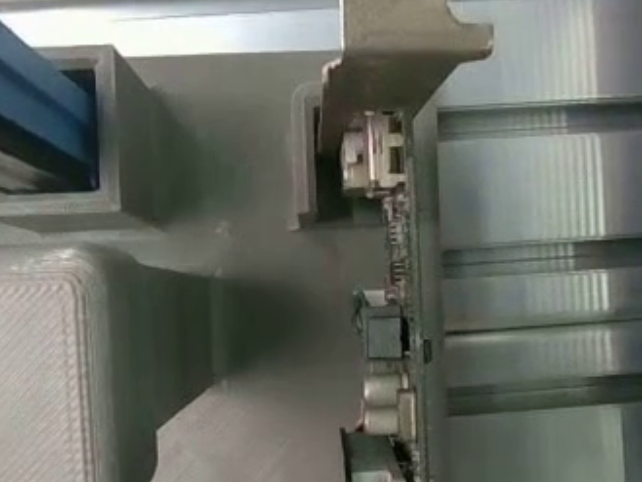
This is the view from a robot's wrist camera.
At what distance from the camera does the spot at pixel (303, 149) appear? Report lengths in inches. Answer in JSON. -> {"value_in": 7.0}
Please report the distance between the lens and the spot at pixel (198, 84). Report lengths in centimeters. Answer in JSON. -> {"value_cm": 22.0}
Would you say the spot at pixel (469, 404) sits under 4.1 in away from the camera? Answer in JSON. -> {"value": false}
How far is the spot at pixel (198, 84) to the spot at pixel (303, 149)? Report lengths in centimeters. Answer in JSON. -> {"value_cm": 5.6}
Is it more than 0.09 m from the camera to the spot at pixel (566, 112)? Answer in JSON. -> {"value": true}
